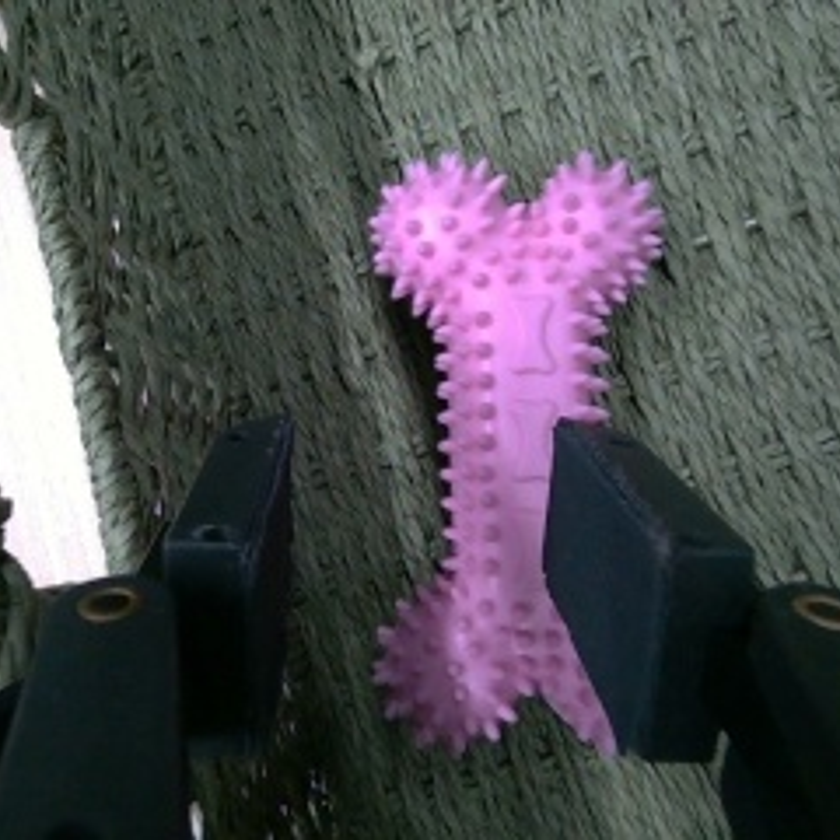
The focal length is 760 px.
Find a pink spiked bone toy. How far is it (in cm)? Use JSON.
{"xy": [519, 271], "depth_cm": 15.3}
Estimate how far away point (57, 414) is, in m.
0.210
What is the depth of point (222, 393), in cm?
18.5
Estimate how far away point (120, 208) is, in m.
0.160
